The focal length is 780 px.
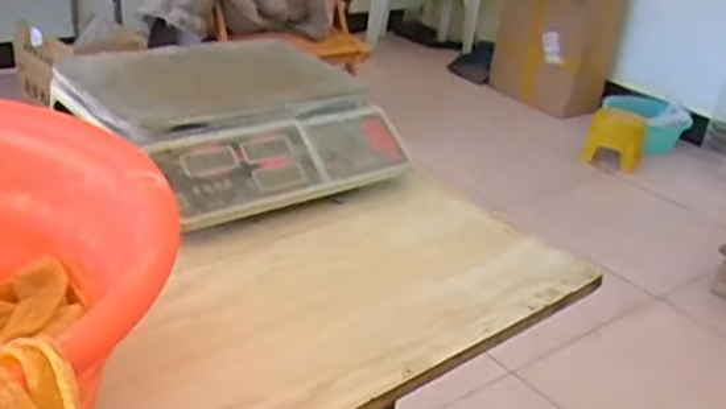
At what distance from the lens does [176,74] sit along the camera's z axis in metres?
0.978

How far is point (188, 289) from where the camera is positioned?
73.8 cm

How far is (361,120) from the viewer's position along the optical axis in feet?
3.243

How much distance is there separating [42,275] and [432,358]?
328 mm

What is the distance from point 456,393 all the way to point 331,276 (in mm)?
1083

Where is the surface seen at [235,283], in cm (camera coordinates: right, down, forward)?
(-12.3, 7.6, 75.1)

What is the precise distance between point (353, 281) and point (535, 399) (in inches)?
44.10

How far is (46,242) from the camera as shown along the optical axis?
0.625 metres

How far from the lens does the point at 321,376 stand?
646mm

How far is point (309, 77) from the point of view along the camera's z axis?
101.0 centimetres

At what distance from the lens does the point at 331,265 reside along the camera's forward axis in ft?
2.564

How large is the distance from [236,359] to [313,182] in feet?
0.986

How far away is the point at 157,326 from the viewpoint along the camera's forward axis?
0.686m

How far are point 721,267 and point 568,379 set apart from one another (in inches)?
31.02

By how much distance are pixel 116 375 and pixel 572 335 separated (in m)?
1.564

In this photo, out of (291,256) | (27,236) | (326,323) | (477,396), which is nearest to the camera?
(27,236)

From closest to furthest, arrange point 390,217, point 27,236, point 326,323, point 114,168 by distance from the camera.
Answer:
point 114,168 → point 27,236 → point 326,323 → point 390,217

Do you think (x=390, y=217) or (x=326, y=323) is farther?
(x=390, y=217)

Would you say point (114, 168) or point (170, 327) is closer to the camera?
point (114, 168)

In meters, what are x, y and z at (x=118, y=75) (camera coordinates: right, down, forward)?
(-0.293, -0.154, 0.930)

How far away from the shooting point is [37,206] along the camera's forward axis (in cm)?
63.4

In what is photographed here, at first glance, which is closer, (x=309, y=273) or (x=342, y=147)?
(x=309, y=273)

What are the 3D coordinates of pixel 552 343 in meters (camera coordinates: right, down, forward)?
(0.479, 0.352, 1.967)
